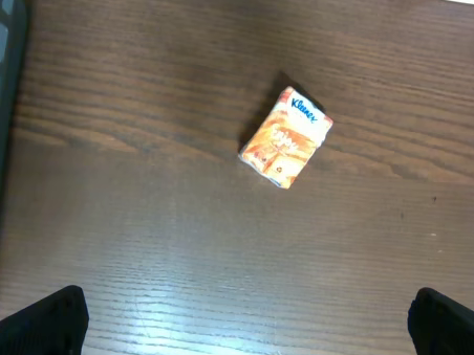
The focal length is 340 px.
Can I get the width of the packet near (286, 140) (millimetres)? No need to be exact.

50

What is the longest measurement of the packet near (286, 140) (millimetres)? No need to be exact.

74

Depth estimate for the packet near (286, 140), please. (in millimetres) No need to be exact.

289

